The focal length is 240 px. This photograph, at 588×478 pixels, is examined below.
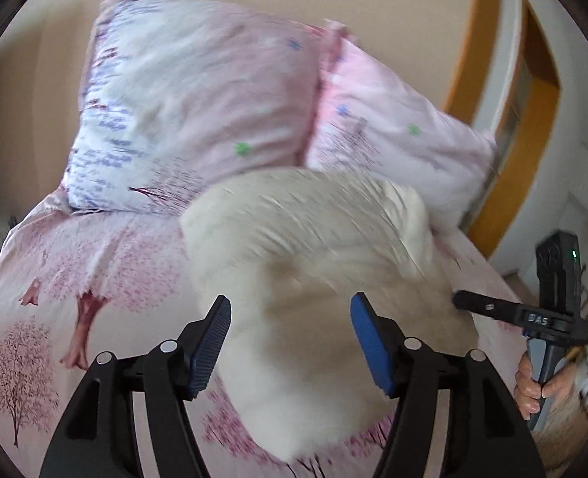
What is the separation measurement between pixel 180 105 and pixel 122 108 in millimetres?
91

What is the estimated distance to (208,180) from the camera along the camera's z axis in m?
0.31

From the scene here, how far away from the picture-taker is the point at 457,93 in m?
0.46

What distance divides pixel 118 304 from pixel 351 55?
18.73 inches

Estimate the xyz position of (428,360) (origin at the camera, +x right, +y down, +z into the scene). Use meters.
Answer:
(0.045, 0.041, 0.063)

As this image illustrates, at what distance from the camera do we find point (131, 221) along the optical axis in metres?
0.30

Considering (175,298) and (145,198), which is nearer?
(175,298)

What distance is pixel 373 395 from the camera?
0.12 meters

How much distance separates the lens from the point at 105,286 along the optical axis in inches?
7.91

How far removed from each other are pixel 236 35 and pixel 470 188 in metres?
0.57

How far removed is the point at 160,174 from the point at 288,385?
29.9 cm

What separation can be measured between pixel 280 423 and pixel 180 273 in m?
0.21

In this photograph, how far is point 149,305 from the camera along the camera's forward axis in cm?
21.0

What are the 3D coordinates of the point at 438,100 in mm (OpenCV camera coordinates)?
(398, -377, 482)

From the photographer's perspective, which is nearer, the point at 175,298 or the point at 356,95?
the point at 175,298

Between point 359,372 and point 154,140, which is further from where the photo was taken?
point 154,140

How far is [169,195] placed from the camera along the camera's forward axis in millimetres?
298

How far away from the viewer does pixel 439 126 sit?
34.5 centimetres

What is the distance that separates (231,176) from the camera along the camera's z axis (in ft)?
1.06

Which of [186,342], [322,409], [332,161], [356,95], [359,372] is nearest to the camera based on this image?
[186,342]

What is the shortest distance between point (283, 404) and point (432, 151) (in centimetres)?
44.7

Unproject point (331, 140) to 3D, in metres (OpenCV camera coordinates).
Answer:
(0.064, -0.170, 0.385)

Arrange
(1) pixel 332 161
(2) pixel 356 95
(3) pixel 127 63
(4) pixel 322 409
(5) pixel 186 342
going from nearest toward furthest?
1. (5) pixel 186 342
2. (4) pixel 322 409
3. (3) pixel 127 63
4. (2) pixel 356 95
5. (1) pixel 332 161
